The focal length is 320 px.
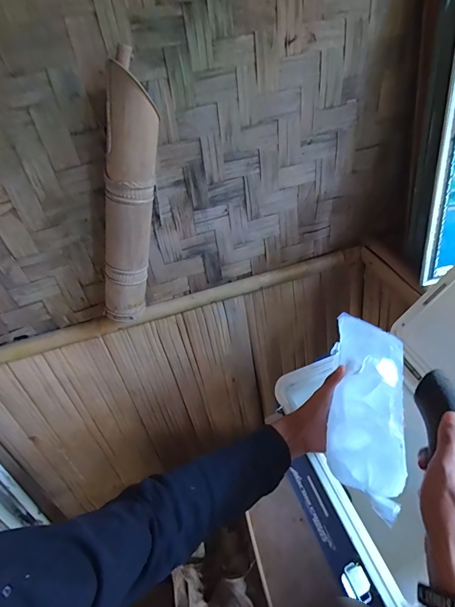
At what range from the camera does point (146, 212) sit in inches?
21.32

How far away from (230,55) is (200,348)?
599 millimetres

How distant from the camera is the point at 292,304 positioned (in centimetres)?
83.3

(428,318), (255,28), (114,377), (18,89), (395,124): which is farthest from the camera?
(114,377)

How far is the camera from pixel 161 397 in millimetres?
866

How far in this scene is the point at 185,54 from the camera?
19.28 inches

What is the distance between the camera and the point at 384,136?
661mm

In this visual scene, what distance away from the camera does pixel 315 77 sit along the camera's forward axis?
0.563 meters

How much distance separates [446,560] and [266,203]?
59.4 centimetres

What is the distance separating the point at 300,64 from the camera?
0.544 m

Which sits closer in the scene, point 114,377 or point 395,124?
point 395,124

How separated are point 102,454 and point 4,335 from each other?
1.429 ft

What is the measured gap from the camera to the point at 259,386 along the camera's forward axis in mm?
914

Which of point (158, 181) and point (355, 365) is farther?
point (158, 181)

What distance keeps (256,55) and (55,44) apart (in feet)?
0.975

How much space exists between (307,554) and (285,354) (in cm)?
44.7

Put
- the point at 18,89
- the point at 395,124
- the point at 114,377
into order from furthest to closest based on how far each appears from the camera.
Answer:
the point at 114,377 > the point at 395,124 > the point at 18,89

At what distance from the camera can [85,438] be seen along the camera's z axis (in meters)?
0.866

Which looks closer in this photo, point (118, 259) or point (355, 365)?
point (355, 365)

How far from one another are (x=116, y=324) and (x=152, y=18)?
0.538 metres

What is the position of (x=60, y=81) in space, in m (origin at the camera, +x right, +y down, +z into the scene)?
(-0.243, -0.322, 0.467)

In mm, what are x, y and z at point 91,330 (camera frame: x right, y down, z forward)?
(-299, 59, 711)

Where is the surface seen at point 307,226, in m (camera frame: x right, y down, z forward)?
(0.181, -0.175, 0.733)
